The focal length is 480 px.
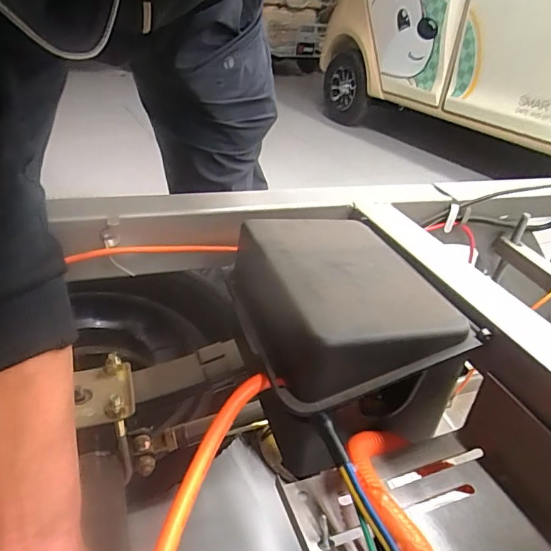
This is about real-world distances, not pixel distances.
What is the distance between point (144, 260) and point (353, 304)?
212mm

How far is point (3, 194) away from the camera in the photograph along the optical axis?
0.956 ft

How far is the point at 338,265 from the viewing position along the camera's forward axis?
0.353 metres

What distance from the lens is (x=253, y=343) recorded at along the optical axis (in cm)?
32.7

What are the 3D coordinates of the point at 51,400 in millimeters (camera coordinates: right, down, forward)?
(-148, 83, 316)

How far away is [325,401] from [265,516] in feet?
1.856

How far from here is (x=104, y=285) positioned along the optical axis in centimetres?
53.4

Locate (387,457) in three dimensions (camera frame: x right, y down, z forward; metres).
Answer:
(0.074, 0.120, 0.315)

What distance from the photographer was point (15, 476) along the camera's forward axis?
0.303 metres

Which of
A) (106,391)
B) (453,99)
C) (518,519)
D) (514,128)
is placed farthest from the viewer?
(453,99)

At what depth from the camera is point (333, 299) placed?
306 mm

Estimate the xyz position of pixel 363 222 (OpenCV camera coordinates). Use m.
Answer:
(0.079, -0.047, 0.428)

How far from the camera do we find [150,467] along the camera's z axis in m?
0.533

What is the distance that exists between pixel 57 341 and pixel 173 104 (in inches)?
17.11

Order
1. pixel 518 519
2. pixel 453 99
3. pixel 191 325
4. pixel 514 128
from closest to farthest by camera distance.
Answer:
pixel 518 519, pixel 191 325, pixel 514 128, pixel 453 99

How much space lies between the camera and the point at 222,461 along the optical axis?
2.706 ft

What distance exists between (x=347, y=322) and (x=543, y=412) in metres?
0.123

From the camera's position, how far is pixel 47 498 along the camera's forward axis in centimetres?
31.3

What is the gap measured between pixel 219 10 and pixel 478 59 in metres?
2.395

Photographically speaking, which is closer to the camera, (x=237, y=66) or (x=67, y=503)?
(x=67, y=503)

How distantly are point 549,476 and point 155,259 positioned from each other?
339 millimetres

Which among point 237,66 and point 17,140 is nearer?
point 17,140

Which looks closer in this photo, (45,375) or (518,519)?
(518,519)
